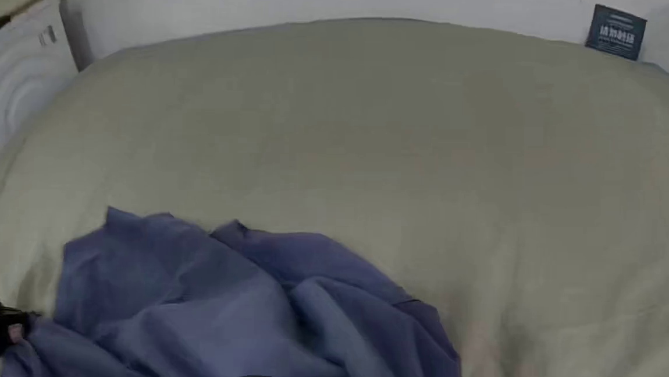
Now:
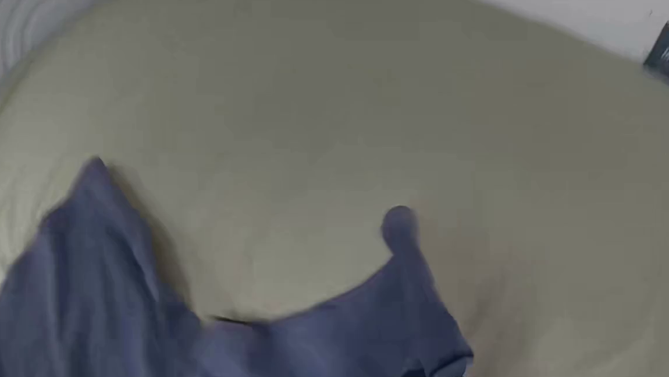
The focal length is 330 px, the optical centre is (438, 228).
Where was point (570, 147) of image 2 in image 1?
[542, 109]
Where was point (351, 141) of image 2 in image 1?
[351, 125]
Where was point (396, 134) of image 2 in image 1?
[390, 116]
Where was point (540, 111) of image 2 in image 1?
[507, 88]
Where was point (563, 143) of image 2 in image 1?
[535, 107]
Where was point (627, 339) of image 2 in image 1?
[648, 234]
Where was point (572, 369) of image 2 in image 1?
[612, 260]
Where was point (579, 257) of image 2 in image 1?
[580, 179]
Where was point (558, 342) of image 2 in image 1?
[591, 241]
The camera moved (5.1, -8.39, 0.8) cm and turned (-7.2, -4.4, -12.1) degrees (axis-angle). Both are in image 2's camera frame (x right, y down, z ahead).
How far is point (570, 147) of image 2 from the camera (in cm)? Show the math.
Same point in image 1: (542, 109)
Lens distortion: too large to triangulate
Depth ≈ 41.2 cm
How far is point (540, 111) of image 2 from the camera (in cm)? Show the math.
Same point in image 1: (507, 88)
Lens distortion: too large to triangulate
Depth ≈ 45.6 cm
